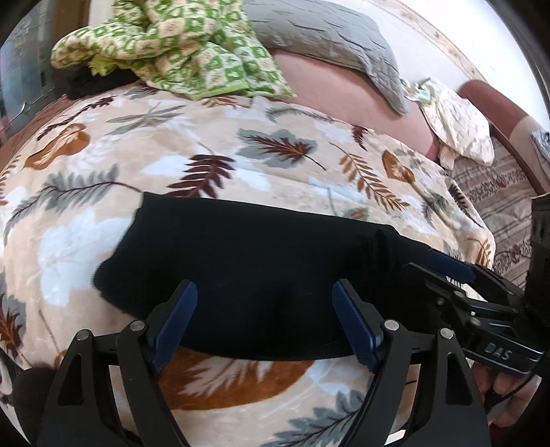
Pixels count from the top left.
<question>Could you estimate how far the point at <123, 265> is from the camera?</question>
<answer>The distance from the camera to the point at <123, 265> comes out to 132 millimetres.</answer>
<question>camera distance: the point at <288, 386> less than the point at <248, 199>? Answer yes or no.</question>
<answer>Yes.</answer>
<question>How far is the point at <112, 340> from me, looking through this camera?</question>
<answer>The z-distance from the camera to the point at <112, 340> is 60 millimetres.</answer>
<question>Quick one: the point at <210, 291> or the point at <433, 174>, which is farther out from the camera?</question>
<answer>Comparing the point at <210, 291> and the point at <433, 174>, the more distant object is the point at <433, 174>.</answer>
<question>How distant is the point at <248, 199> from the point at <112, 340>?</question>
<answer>The point at <248, 199> lies at a distance from the point at <112, 340> of about 206 millimetres.</answer>
